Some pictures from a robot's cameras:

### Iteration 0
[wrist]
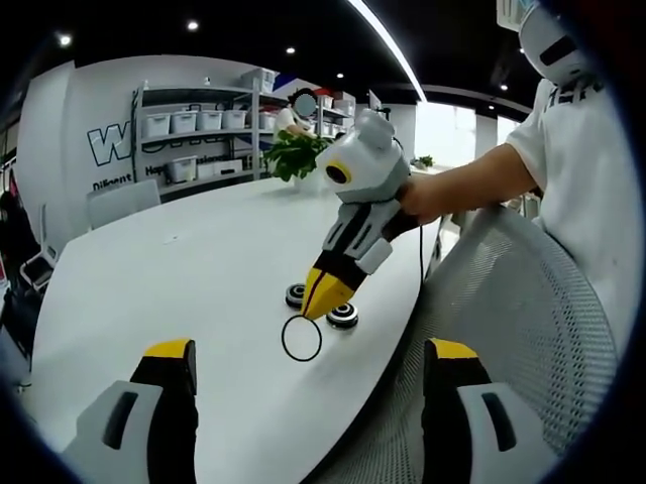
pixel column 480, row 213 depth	0.275 meters
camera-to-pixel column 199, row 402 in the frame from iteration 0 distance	0.147 meters

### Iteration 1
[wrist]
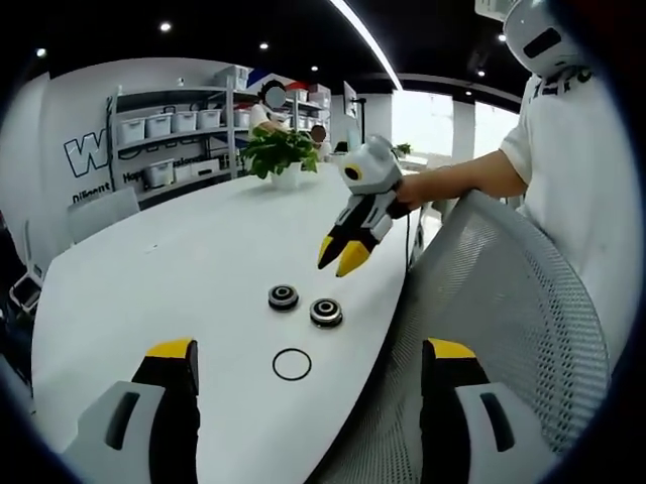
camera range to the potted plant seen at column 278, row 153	0.845 meters

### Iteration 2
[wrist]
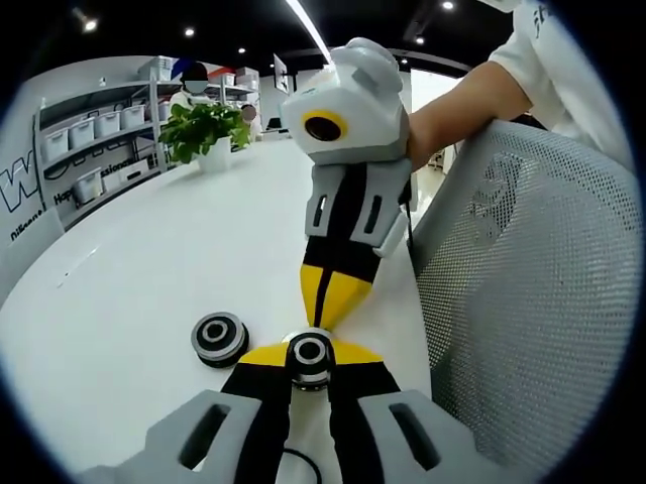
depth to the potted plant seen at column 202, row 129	0.580 meters
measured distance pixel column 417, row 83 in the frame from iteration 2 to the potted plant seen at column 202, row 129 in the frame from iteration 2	5.811 meters
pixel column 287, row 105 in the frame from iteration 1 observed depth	3.319 meters
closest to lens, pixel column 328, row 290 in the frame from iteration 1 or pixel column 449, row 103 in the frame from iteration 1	pixel column 328, row 290 in the frame from iteration 1
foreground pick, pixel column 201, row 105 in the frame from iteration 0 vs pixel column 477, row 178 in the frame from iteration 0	pixel column 477, row 178 in the frame from iteration 0
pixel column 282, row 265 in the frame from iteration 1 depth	0.394 meters
